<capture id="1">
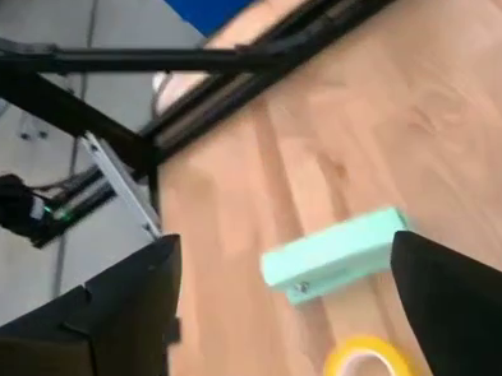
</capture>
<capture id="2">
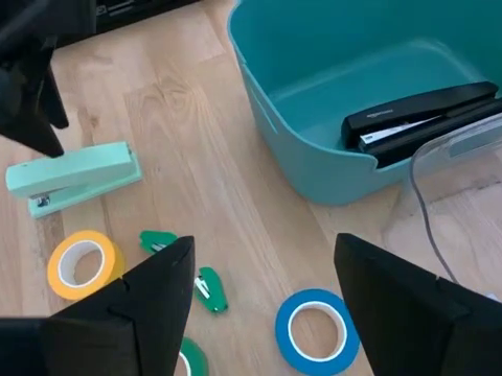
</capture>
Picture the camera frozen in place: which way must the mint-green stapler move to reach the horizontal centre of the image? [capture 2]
right

